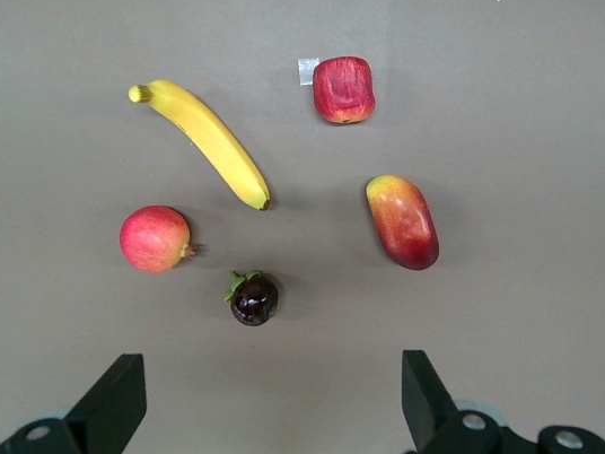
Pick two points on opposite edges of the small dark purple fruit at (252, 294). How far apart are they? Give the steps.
Real span ≈ 6.5 cm
Edge pixels: (252, 271), (252, 325)
Span in pixels = 325 − 271 = 54 px
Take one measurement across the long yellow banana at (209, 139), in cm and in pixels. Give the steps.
Real span ≈ 17.7 cm
Edge pixels: (147, 83), (268, 193)
Span in pixels = √((268 − 147)² + (193 − 83)²) = 164 px
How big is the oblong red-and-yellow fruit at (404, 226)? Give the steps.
Real span ≈ 11.3 cm
Edge pixels: (389, 175), (417, 269)
Span in pixels = √((417 − 389)² + (269 − 175)²) = 98 px
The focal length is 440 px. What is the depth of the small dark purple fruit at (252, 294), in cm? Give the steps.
Depth = focal length × real span ÷ span in pixels = 440 × 6.5 ÷ 54 = 53.0 cm
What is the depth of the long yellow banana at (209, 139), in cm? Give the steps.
Depth = focal length × real span ÷ span in pixels = 440 × 17.7 ÷ 164 = 47.5 cm
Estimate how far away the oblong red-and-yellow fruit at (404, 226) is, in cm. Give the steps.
Depth = focal length × real span ÷ span in pixels = 440 × 11.3 ÷ 98 = 50.7 cm
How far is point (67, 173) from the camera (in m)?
0.544
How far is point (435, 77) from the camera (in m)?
0.509
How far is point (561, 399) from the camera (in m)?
0.585
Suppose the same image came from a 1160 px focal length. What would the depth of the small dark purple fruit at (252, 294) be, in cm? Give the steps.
Depth = focal length × real span ÷ span in pixels = 1160 × 6.5 ÷ 54 = 139.6 cm
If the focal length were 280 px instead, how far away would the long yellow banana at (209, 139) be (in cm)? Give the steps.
Depth = focal length × real span ÷ span in pixels = 280 × 17.7 ÷ 164 = 30.2 cm
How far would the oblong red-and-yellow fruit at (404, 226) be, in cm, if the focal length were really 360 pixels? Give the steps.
Depth = focal length × real span ÷ span in pixels = 360 × 11.3 ÷ 98 = 41.5 cm
